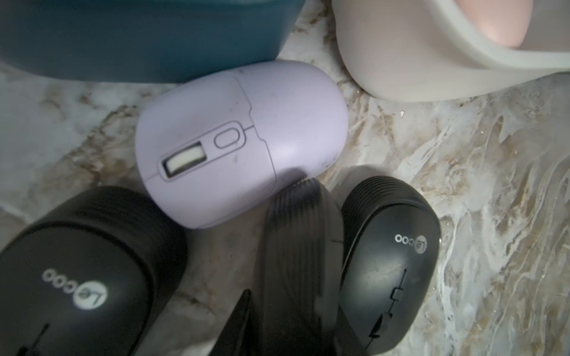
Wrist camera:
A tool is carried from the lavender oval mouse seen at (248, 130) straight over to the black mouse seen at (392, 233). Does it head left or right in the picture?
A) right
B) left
A) right
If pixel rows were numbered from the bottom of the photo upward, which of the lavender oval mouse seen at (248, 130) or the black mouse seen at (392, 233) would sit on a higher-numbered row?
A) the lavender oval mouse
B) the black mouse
A) the lavender oval mouse
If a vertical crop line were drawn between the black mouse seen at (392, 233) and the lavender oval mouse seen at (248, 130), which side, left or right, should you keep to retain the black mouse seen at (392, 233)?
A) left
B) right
B) right
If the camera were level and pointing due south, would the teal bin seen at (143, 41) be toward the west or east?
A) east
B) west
A) east
